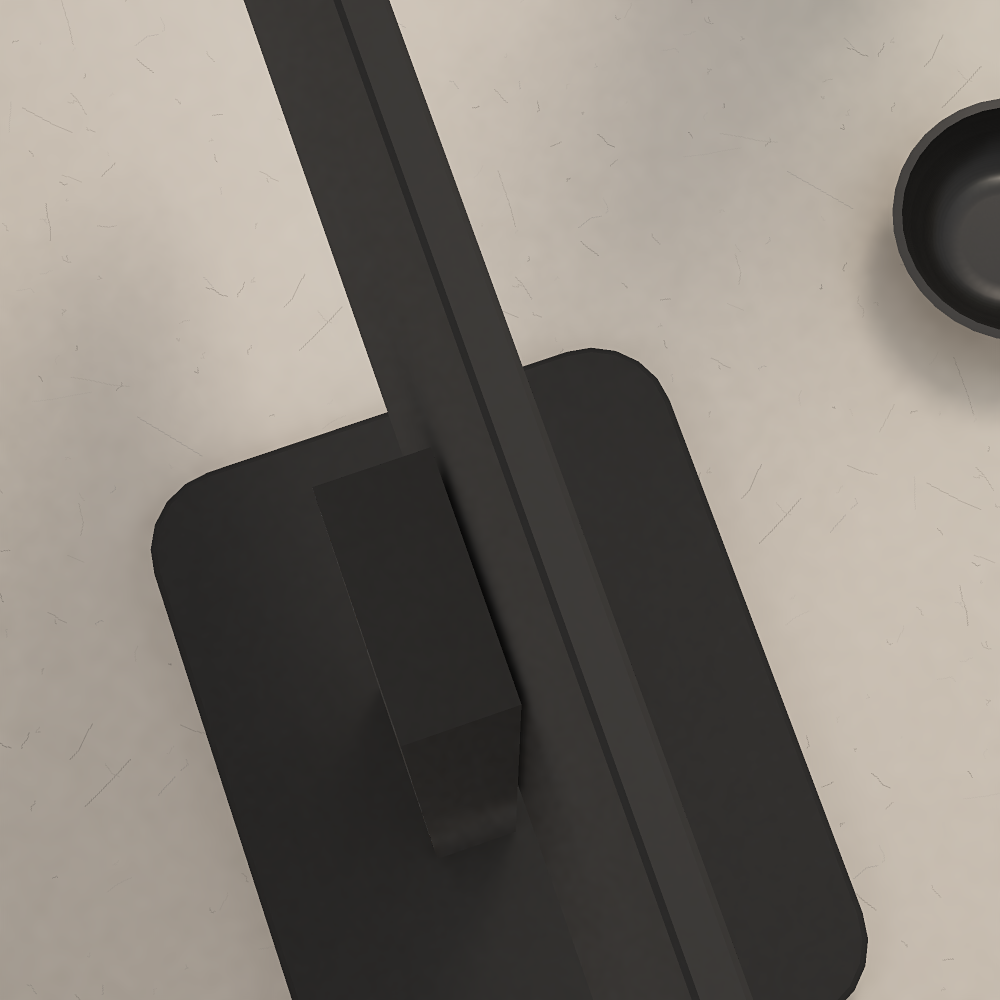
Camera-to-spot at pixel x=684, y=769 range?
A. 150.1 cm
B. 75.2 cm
B
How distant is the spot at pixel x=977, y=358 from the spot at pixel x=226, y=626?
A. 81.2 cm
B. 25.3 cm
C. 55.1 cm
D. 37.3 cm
B
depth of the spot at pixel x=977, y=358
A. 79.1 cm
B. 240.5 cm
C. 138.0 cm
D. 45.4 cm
A
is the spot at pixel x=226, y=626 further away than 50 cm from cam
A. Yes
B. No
A
